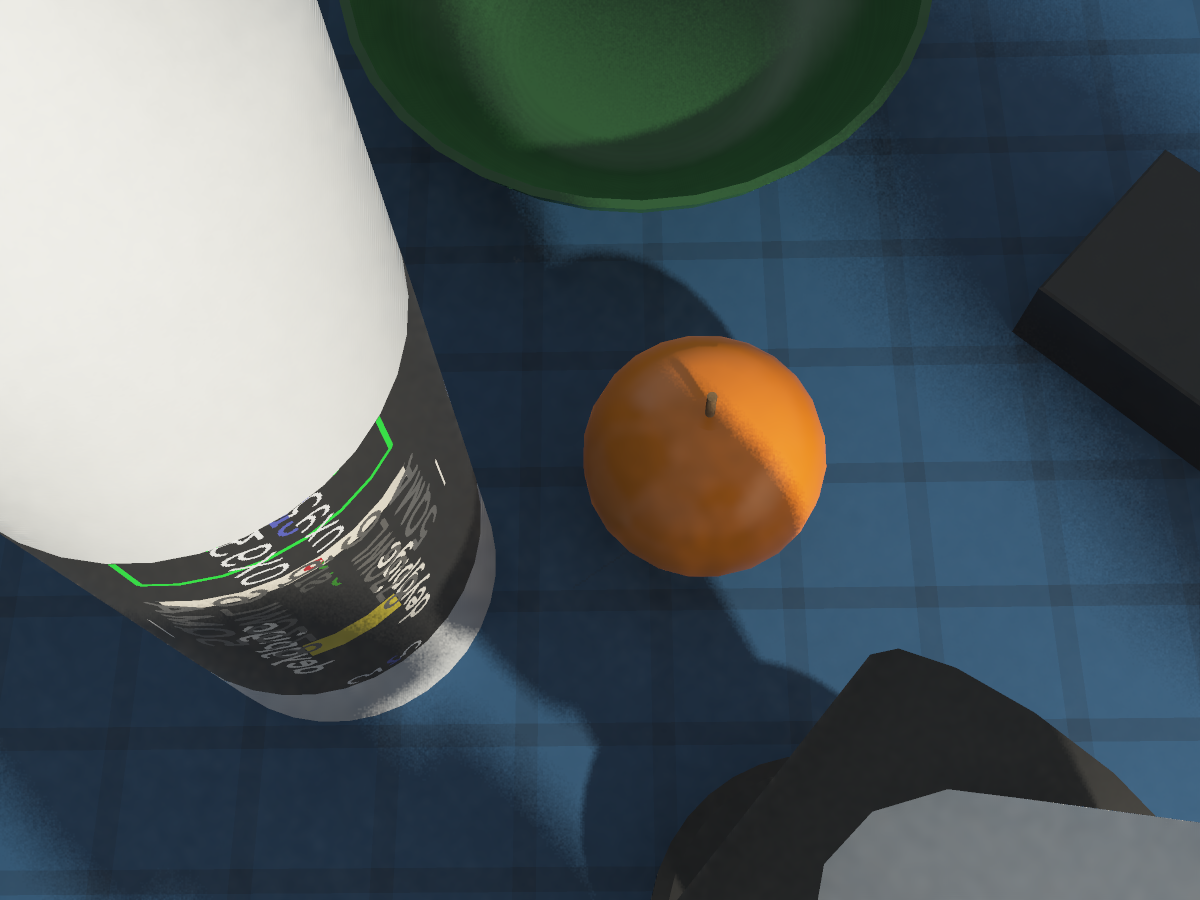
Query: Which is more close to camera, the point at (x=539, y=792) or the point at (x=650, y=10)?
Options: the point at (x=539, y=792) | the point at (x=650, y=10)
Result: the point at (x=539, y=792)
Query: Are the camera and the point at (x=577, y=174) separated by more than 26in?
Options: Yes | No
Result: No
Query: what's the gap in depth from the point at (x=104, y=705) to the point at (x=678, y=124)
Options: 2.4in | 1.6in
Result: 2.4in
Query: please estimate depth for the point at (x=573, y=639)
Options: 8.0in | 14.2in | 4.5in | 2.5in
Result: 14.2in
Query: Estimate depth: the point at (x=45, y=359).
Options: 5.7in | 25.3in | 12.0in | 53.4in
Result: 5.7in
